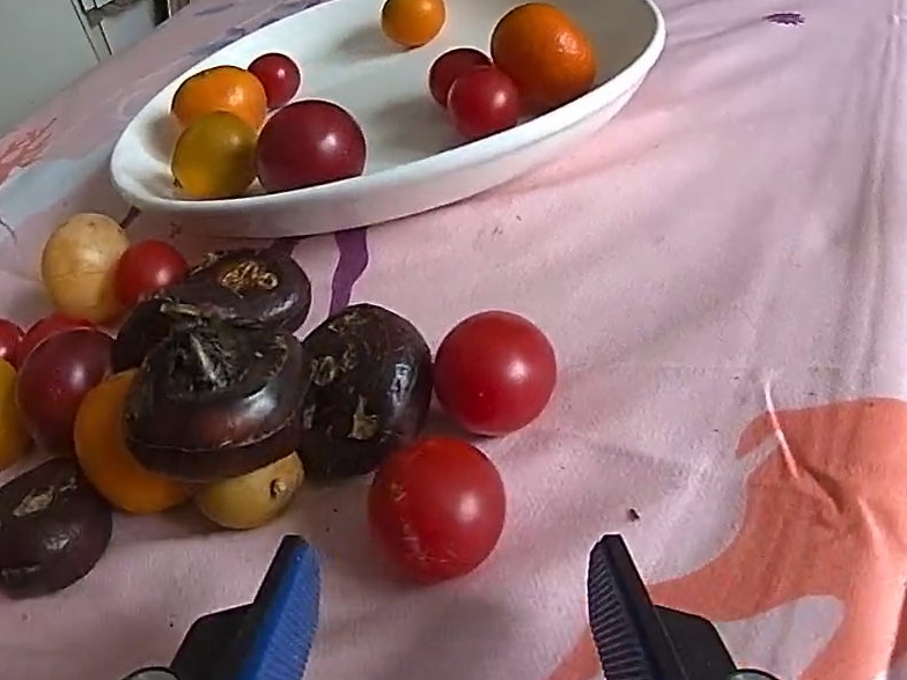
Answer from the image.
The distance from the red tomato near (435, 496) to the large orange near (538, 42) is 20 centimetres.
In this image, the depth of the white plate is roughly 21 centimetres.
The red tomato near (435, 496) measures 3 centimetres across.
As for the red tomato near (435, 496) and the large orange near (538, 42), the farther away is the large orange.
